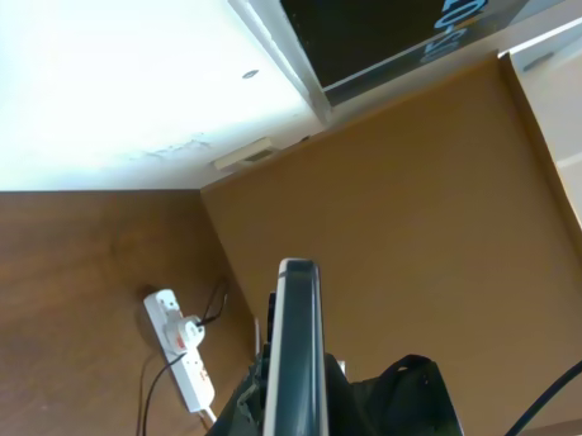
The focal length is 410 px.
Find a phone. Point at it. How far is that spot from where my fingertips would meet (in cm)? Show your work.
Where the fingertips would meet: at (298, 374), depth ≈ 9.5 cm
Phone: at (296, 349), depth ≈ 7.7 cm
Forward = object depth − fingertip depth = 7.7 − 9.5 = -1.8 cm
Right of the fingertips ≈ 0.0 cm
Down from the fingertips ≈ -1.1 cm
Straight-line distance = √(forward² + right² + down²) = √((-1.8)² + 0.0² + (-1.1)²) = 2.1 cm
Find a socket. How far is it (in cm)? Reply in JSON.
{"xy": [181, 361], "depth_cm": 66.3}
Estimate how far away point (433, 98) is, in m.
0.948
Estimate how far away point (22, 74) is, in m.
0.283
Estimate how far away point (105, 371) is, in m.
0.535
